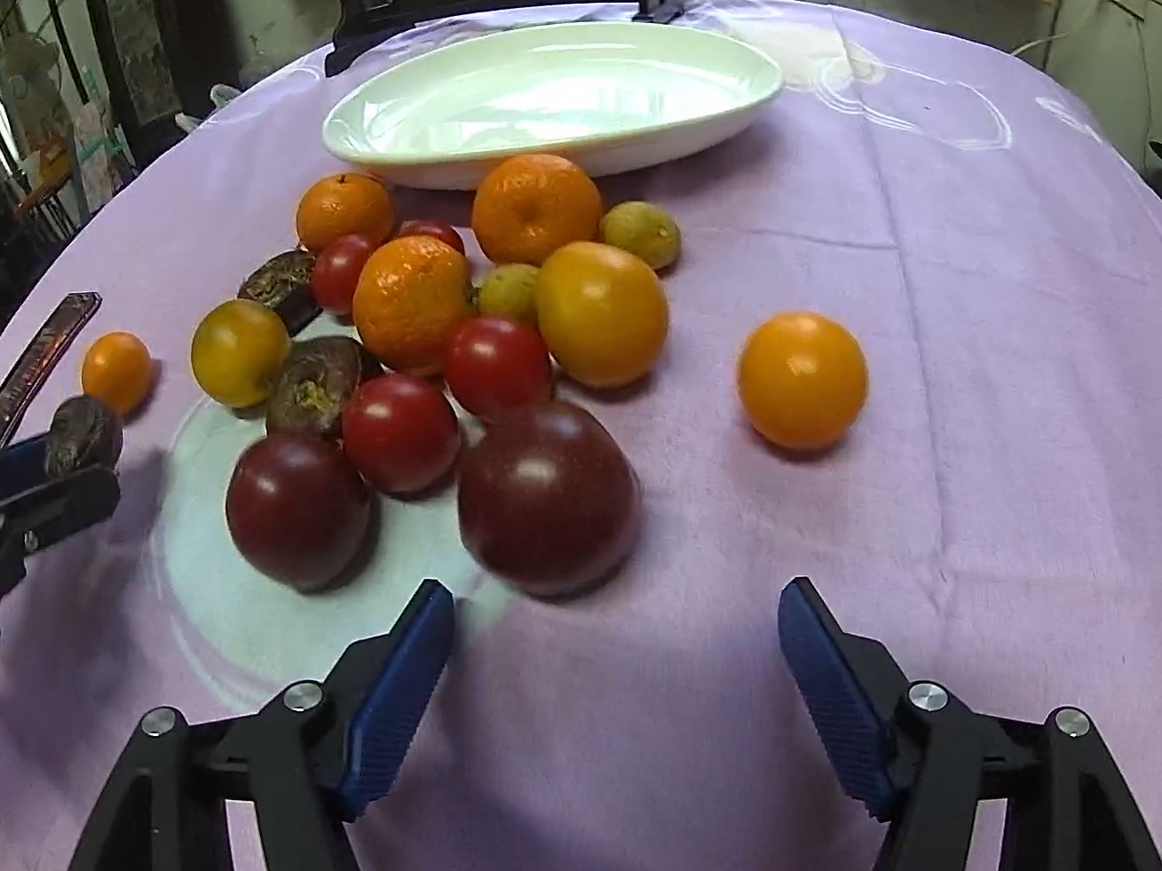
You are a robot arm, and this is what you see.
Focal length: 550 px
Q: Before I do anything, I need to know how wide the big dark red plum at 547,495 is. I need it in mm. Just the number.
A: 39
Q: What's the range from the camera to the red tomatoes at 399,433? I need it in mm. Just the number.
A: 125
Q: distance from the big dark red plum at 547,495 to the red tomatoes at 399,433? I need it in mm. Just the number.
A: 48
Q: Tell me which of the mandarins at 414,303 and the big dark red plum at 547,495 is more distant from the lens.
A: mandarins
